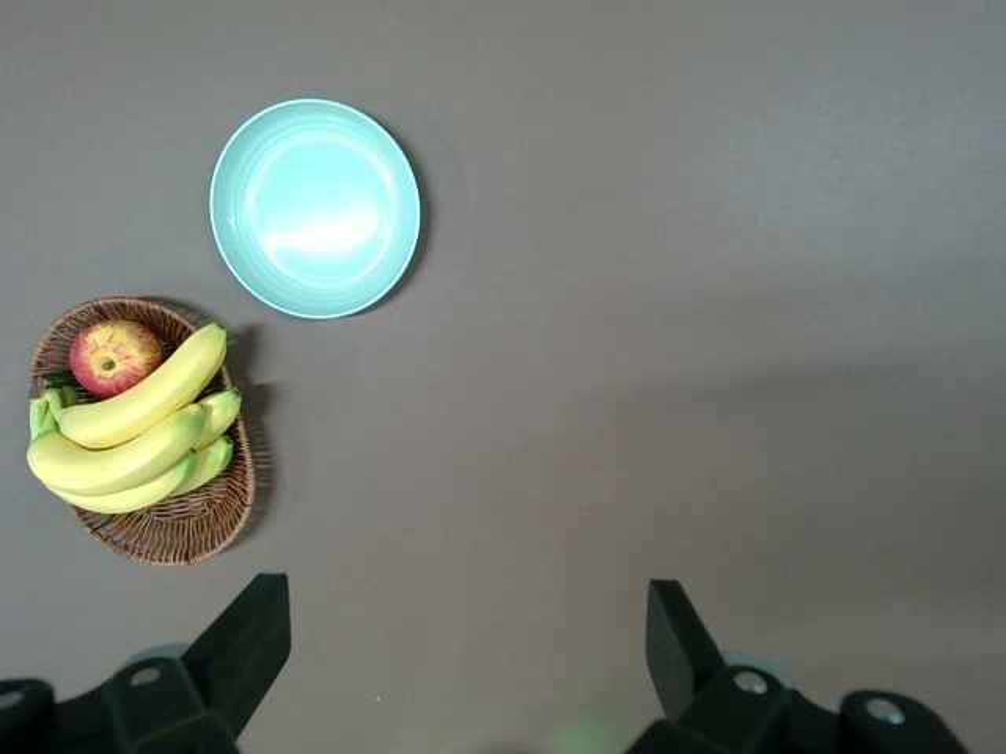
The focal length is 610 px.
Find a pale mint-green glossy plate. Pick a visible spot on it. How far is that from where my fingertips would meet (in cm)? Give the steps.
Where the fingertips would meet: pixel (469, 613), depth ~ 16.4 cm
Pale mint-green glossy plate: pixel (316, 215), depth ~ 58.4 cm
Forward = object depth - fingertip depth = 58.4 - 16.4 = 42.0 cm
Right of the fingertips ~ -17.4 cm
Down from the fingertips ~ -22.4 cm
Total distance = sqrt(forward**2 + right**2 + down**2) = sqrt(42.0**2 + (-17.4)**2 + (-22.4)**2) = 50.7 cm
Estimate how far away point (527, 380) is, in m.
0.613
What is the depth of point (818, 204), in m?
0.575
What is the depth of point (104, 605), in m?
0.676
